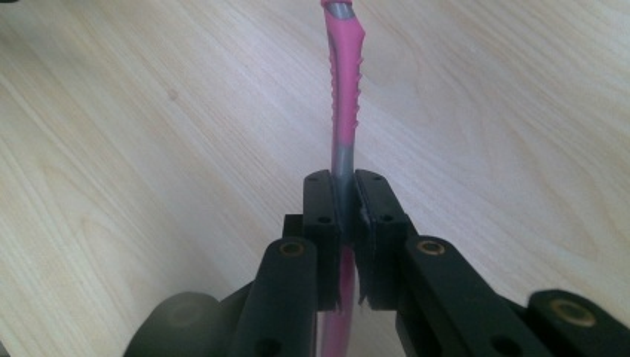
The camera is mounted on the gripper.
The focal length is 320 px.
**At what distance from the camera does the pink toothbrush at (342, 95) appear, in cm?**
8.2 centimeters

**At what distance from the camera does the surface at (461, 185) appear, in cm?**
15.7 centimeters

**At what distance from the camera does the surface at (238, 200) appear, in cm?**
16.7 centimeters

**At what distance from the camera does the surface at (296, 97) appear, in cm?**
17.2 centimeters

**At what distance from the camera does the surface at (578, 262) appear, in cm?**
14.6 centimeters

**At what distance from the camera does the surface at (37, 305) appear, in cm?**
16.8 centimeters

